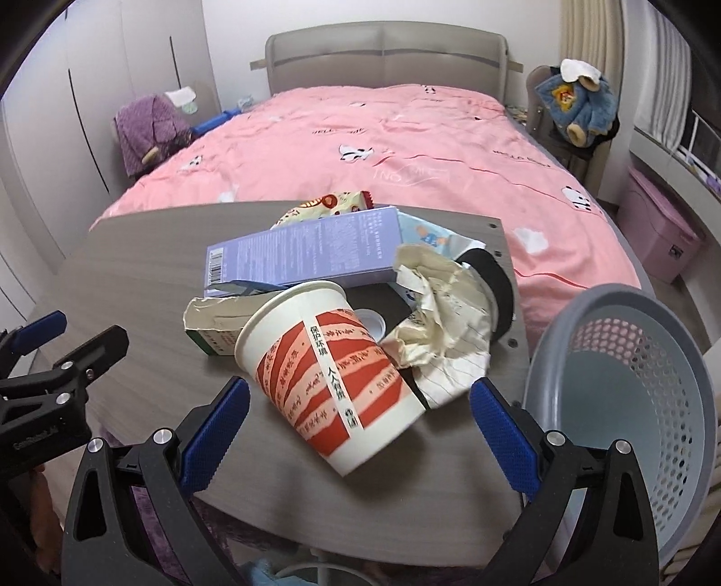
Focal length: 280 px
Operator: Give a pixel on a grey wooden table, and its distance along the optical axis in cm.
Robot: x=135, y=270, 26.2 centimetres
Operator: By how much does the camera's distance to the printed snack wrapper located at x=334, y=203 exceed its distance to the spot at x=434, y=337?
Robot: ~8.4 centimetres
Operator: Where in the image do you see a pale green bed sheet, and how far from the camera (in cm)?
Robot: not in the image
